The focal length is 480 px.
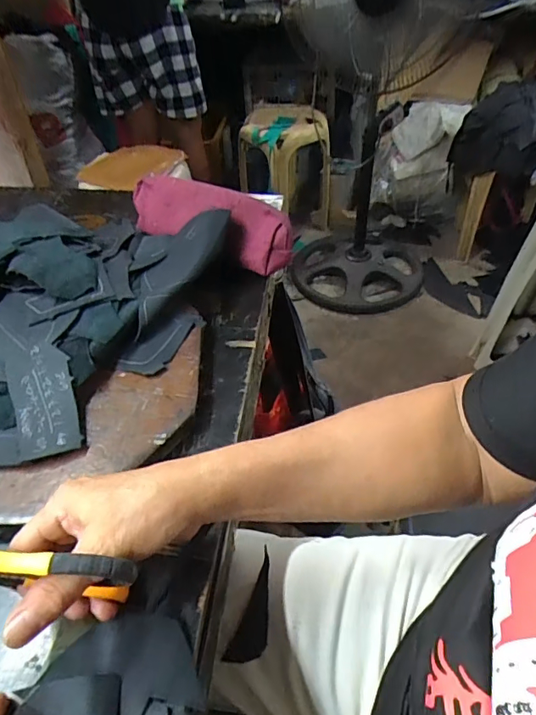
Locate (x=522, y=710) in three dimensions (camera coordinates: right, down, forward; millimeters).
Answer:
(95, 131, 181)

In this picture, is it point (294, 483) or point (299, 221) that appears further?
point (299, 221)

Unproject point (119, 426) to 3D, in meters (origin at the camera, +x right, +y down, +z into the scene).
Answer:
(-0.125, 0.058, 0.406)

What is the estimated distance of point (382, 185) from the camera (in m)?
1.789

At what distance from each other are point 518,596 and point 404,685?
13.5cm

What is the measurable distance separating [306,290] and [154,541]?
149.9 cm

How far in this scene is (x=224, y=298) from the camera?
0.549 metres

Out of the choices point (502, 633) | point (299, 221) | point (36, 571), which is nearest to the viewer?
point (502, 633)

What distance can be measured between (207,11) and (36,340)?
1.876 metres

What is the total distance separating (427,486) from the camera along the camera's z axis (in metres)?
0.315

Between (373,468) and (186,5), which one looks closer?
(373,468)

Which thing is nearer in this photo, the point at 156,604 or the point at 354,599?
the point at 156,604

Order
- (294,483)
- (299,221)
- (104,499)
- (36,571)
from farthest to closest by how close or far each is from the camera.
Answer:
(299,221) → (294,483) → (104,499) → (36,571)

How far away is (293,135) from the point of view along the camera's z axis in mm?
1659

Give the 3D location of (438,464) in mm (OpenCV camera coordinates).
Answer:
(111, 70, 317)

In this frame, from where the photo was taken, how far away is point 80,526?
0.277 m

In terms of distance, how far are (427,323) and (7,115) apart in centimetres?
134.2

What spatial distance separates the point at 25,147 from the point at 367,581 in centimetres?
145.0

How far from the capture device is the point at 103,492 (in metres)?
0.284

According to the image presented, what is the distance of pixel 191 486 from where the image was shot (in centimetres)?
28.6

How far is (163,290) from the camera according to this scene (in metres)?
0.492

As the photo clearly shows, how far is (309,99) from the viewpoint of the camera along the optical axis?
2.313 metres

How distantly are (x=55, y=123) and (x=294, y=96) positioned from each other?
1100 mm
